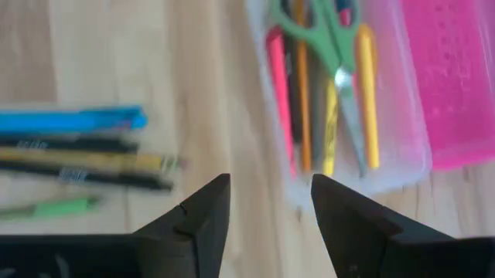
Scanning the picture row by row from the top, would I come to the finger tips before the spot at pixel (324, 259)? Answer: yes
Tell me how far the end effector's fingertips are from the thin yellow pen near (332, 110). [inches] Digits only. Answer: 5.5
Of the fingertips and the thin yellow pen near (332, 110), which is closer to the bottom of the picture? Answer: the fingertips
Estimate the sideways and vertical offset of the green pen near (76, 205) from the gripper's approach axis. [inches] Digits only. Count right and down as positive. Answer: [-5.5, 2.2]
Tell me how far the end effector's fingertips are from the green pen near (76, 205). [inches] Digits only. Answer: 6.4
